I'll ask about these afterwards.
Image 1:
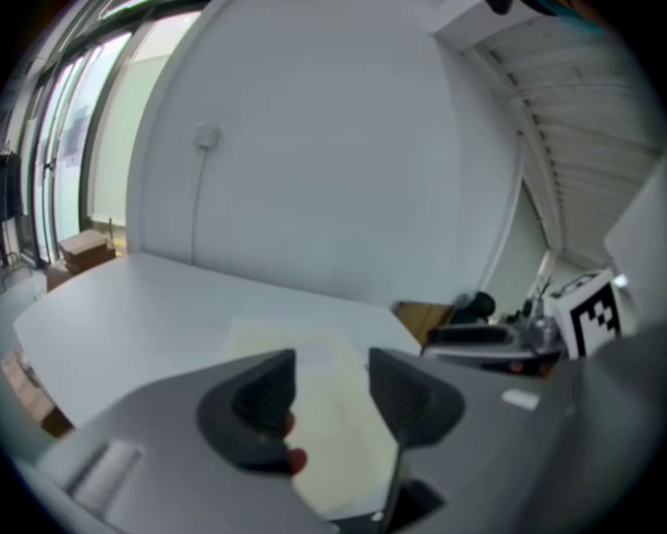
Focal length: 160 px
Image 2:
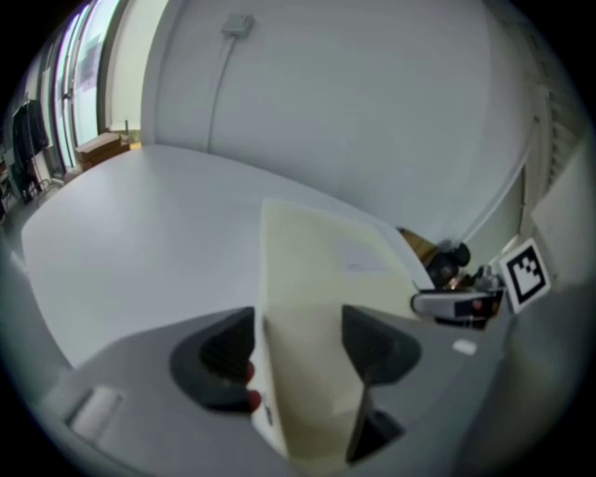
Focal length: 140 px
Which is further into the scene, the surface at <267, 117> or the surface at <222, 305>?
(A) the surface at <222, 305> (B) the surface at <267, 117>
B
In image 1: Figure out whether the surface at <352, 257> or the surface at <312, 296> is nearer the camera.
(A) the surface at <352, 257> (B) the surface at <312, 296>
B
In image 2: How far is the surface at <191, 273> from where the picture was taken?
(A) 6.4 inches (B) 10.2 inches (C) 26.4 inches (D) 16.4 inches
A
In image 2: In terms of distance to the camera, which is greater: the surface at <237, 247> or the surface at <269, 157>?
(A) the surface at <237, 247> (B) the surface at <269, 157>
B
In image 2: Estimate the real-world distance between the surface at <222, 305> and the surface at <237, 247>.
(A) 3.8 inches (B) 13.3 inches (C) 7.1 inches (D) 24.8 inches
A
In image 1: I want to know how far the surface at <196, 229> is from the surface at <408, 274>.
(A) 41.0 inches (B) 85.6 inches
A
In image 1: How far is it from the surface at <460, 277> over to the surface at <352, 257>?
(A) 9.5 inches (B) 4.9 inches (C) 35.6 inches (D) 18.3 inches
C
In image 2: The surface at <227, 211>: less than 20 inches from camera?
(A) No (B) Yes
B
